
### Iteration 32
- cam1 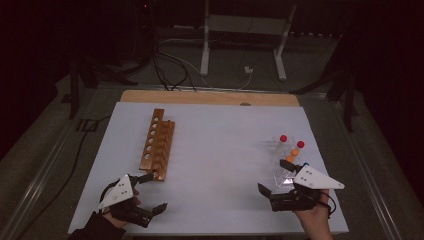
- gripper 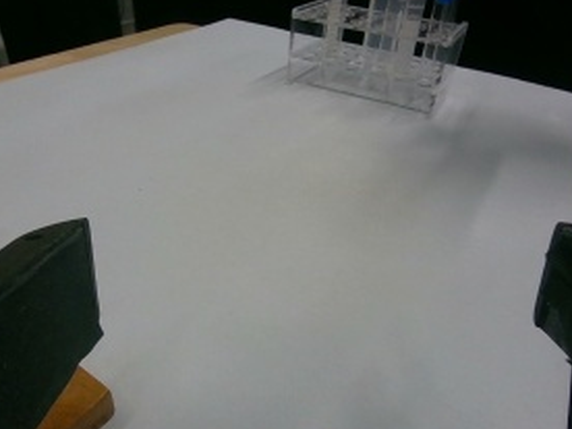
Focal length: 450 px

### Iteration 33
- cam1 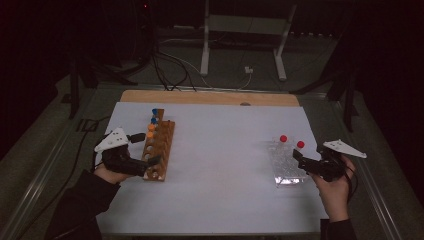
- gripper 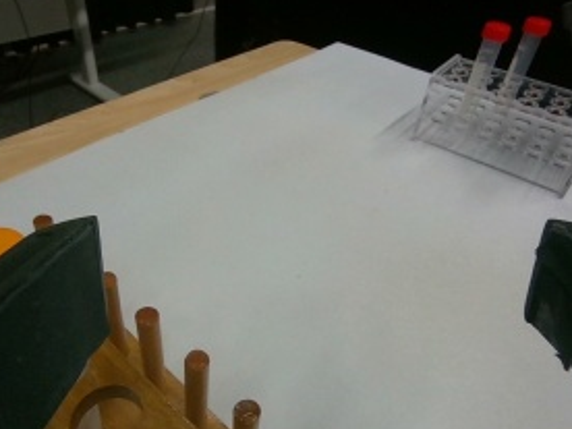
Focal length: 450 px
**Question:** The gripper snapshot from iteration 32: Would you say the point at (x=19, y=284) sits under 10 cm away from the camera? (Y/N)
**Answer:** Y.

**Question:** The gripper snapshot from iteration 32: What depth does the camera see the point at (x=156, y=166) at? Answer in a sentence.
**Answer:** The camera sees the point at (x=156, y=166) at a depth of 32 cm.

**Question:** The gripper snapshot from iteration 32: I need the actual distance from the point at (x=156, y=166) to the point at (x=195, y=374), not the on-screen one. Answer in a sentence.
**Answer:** Going straight from the point at (x=156, y=166) to the point at (x=195, y=374) covers 18 cm.

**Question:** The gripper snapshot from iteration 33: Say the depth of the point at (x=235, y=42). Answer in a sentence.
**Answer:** From where the picture was taken, the point at (x=235, y=42) is about 159 cm away.

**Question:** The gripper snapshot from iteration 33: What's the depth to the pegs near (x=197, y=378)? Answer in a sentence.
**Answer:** The camera is separated from the pegs near (x=197, y=378) by 18 cm.

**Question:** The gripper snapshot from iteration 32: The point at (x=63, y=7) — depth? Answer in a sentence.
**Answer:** The z-distance from the camera to the point at (x=63, y=7) is 222 cm.

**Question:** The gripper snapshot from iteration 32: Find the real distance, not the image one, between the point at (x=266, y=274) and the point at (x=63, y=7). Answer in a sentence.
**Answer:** The distance separating the point at (x=266, y=274) and the point at (x=63, y=7) is roughly 251 cm.

